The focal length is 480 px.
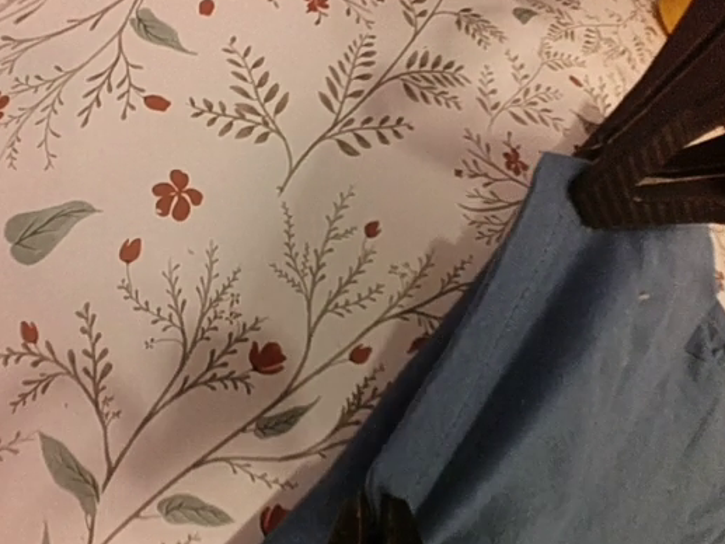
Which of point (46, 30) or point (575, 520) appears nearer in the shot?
point (46, 30)

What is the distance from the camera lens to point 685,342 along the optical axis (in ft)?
0.694

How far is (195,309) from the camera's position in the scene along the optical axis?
142 millimetres

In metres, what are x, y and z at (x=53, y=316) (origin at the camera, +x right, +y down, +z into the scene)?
(-0.094, 0.013, 0.125)

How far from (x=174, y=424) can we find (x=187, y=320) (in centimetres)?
3.2

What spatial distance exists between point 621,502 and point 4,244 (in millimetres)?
265

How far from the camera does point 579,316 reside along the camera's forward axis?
0.140m

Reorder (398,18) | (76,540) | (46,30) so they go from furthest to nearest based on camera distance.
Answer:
1. (398,18)
2. (46,30)
3. (76,540)

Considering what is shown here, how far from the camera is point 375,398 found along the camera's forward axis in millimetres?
157

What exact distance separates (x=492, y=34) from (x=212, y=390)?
0.693 feet

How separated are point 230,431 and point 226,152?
92 mm

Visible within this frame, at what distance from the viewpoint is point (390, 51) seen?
19.2 centimetres

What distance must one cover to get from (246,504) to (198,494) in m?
0.015

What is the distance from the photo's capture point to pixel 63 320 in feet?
0.415

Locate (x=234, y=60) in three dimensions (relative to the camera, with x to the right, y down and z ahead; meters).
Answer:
(-0.049, -0.080, 0.165)

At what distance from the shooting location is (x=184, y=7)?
6.40 inches

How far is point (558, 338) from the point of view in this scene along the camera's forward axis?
0.139 metres

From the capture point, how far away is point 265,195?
15.9 centimetres

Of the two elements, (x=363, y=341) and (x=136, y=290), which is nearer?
(x=136, y=290)

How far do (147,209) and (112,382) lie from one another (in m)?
0.055

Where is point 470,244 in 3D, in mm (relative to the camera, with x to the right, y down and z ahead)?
(42, -11, 184)

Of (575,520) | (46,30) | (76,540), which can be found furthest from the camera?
(575,520)

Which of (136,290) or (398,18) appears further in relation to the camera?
(398,18)
